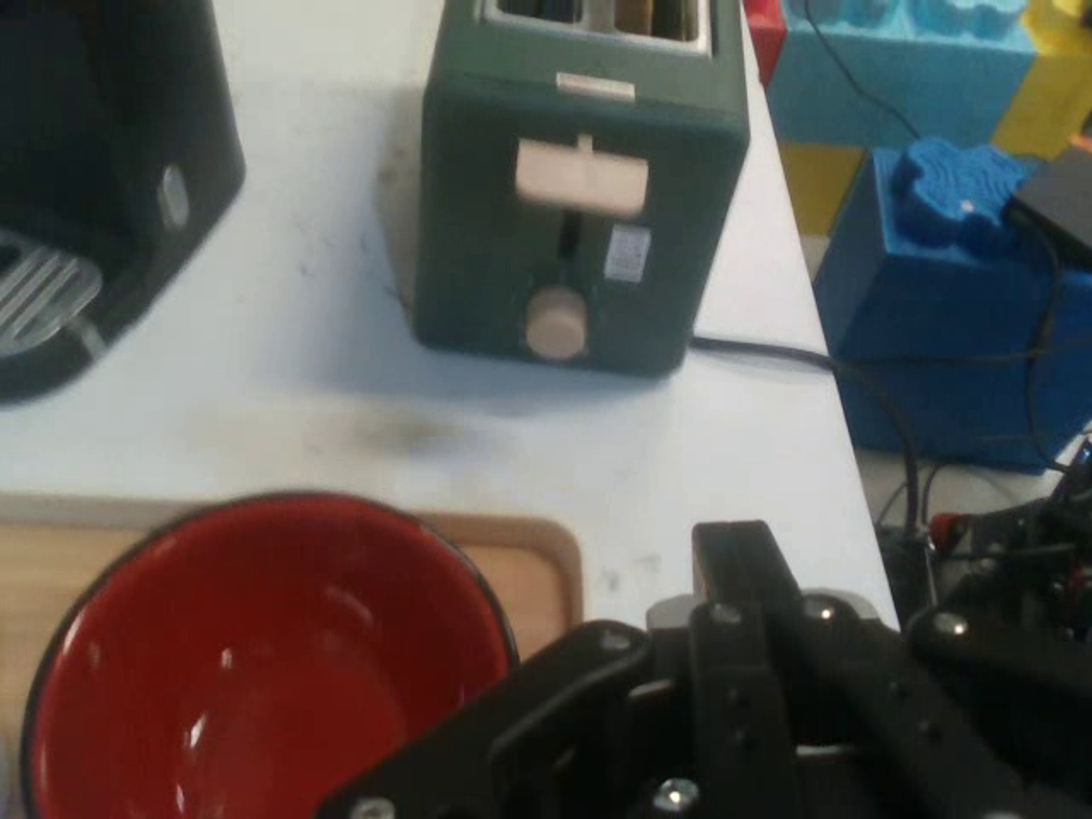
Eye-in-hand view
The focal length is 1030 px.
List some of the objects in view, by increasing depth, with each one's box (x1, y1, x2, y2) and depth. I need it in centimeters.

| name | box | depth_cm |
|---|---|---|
| red bowl | [22, 495, 515, 819] | 38.5 |
| green toaster | [413, 0, 749, 375] | 39.3 |
| wooden tray | [0, 515, 582, 780] | 44.6 |
| black coffee machine | [0, 0, 244, 401] | 44.9 |
| blue toy block | [816, 138, 1092, 473] | 98.0 |
| blue toy block | [768, 0, 1036, 148] | 121.4 |
| yellow toy block | [993, 0, 1092, 159] | 125.3 |
| yellow toy block | [780, 143, 865, 235] | 135.1 |

